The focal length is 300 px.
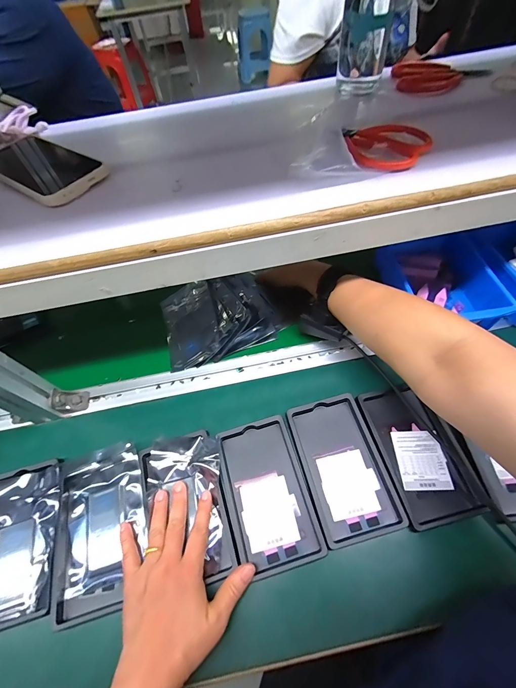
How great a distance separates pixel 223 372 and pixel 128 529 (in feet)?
0.74

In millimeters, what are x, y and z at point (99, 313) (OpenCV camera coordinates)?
(-276, -53, 527)

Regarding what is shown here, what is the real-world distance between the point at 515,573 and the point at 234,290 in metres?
0.48

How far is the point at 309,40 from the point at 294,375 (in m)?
0.86

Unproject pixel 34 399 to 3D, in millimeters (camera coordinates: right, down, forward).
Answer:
(-286, 71, 388)

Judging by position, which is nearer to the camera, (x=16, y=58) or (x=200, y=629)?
(x=200, y=629)

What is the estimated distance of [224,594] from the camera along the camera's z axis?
0.29 meters

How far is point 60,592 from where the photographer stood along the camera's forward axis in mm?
320

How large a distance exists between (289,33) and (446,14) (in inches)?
19.81

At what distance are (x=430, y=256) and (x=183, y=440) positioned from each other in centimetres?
48.4

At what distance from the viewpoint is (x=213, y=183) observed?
0.33 metres

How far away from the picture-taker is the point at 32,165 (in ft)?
1.60

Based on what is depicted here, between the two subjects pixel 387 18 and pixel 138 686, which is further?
pixel 387 18

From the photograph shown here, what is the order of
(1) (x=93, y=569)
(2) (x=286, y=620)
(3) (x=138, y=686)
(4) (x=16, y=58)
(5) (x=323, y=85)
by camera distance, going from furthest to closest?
(4) (x=16, y=58)
(5) (x=323, y=85)
(1) (x=93, y=569)
(2) (x=286, y=620)
(3) (x=138, y=686)

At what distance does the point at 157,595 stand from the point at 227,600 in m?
0.07

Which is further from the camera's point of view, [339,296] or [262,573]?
[339,296]

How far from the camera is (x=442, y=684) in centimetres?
20.5

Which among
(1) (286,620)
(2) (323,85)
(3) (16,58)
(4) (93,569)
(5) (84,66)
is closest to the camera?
(1) (286,620)

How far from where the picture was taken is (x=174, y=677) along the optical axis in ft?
0.82

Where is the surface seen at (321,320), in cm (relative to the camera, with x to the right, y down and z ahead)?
(9.0, -3.3, 42.8)

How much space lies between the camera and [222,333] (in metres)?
0.46

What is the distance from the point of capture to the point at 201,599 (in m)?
0.29

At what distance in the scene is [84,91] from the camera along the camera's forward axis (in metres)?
0.76
